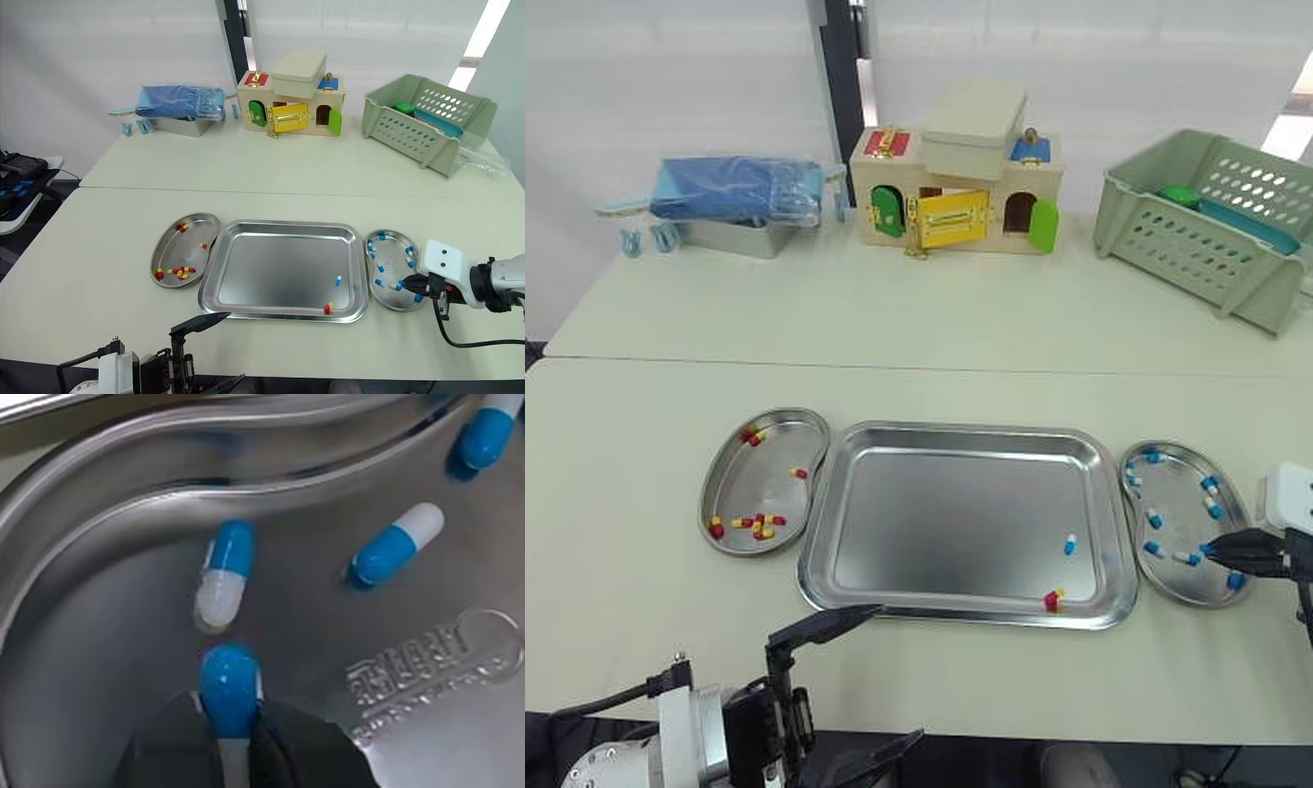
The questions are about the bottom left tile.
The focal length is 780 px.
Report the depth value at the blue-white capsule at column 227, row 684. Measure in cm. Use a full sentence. From the viewpoint of this photo, the blue-white capsule at column 227, row 684 is 9.9 cm away.
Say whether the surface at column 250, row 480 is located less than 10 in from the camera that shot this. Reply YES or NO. YES
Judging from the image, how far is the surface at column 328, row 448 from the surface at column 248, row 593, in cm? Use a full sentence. The distance of the surface at column 328, row 448 from the surface at column 248, row 593 is about 3.1 cm.
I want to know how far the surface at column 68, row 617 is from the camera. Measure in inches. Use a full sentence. The camera is separated from the surface at column 68, row 617 by 5.5 in.
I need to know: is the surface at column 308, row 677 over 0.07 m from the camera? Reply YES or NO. YES
